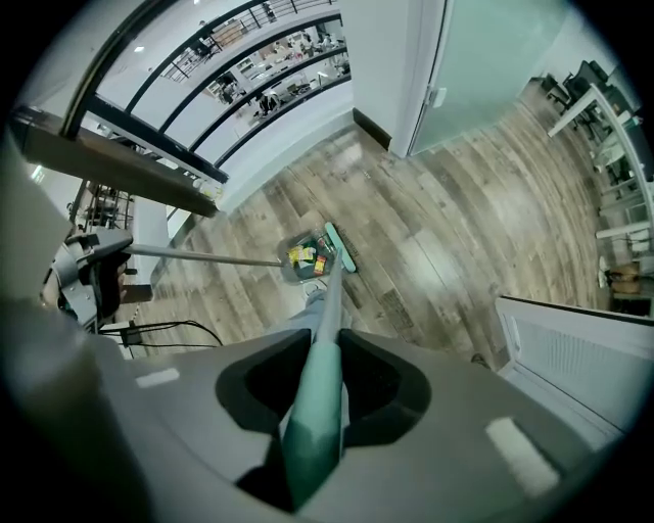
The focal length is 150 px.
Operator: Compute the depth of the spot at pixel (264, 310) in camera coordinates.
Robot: 83.5cm
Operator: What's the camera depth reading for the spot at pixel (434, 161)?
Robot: 68.9cm
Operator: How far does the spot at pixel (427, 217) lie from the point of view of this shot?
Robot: 68.6cm
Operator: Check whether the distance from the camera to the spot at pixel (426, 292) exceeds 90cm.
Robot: no
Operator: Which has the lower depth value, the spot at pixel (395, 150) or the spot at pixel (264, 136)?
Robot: the spot at pixel (395, 150)
